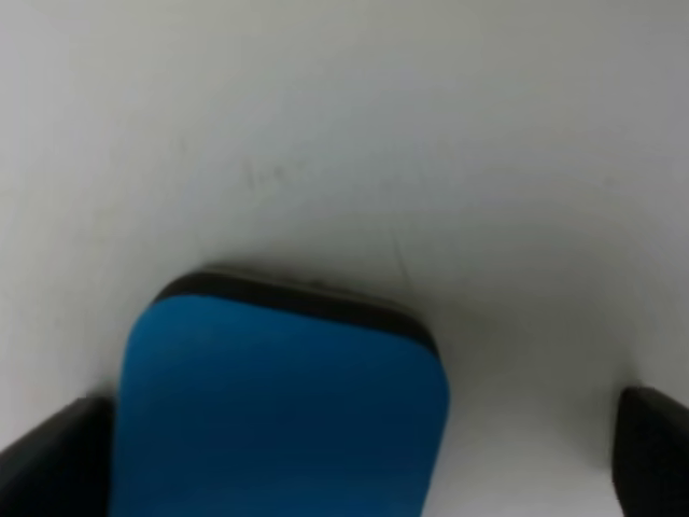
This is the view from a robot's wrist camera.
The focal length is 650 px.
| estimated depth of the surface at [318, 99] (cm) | 11.3 |
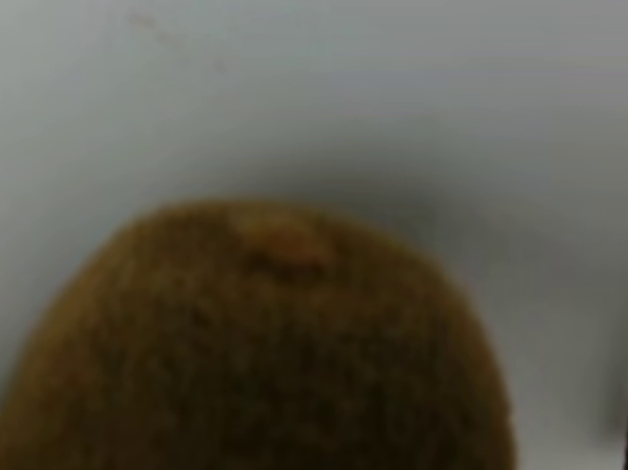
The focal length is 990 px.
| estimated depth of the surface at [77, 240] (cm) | 12.5 |
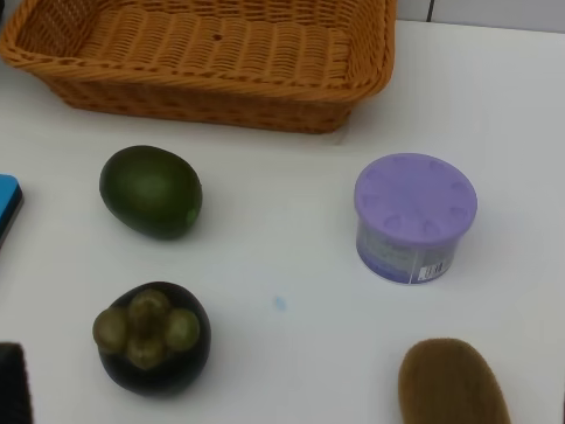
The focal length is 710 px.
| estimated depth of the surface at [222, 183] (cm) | 52.8 |
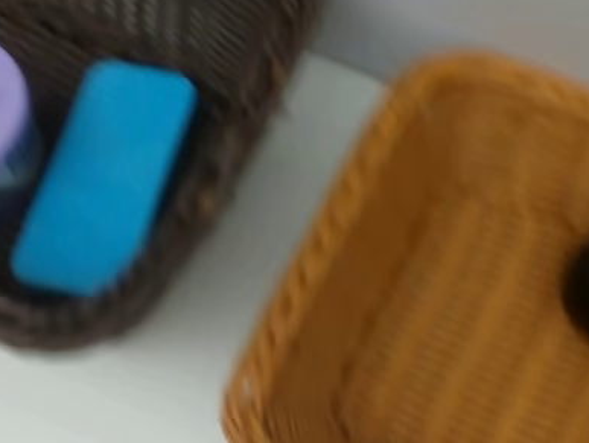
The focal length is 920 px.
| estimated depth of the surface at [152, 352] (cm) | 39.7 |
